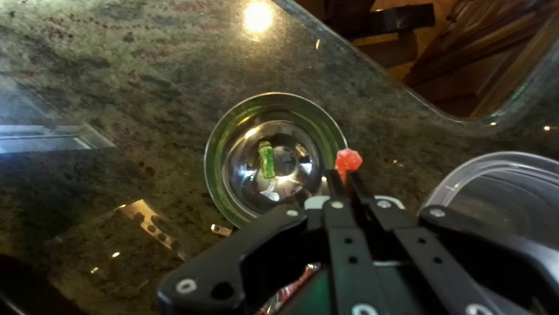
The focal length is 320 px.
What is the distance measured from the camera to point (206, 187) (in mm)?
333

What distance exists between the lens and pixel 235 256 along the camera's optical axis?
96mm

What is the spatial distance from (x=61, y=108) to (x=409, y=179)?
36.6 cm

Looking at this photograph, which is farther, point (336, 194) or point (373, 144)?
point (373, 144)

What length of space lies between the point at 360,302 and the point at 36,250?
408 mm

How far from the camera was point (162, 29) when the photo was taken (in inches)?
12.66

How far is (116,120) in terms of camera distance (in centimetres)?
33.3

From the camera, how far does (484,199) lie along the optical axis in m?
0.311

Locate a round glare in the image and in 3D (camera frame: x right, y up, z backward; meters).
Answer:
(258, 17), at (-0.023, 0.139, -0.315)

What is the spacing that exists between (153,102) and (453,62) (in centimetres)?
63.0

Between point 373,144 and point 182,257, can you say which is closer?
point 373,144

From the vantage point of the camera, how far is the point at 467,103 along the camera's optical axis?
460 mm

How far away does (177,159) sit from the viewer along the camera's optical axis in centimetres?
33.2

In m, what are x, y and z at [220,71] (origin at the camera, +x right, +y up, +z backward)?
(-0.062, 0.087, -0.322)

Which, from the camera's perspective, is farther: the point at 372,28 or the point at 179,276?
the point at 372,28

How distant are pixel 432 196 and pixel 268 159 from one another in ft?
0.450

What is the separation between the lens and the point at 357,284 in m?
0.077

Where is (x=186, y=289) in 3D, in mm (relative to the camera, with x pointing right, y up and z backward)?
(-25, -34, -84)
